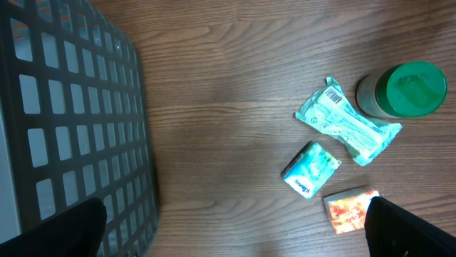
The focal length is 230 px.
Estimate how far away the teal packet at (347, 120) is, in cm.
31.8
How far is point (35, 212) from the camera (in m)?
0.142
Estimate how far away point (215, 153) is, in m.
0.384
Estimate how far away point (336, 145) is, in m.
0.361
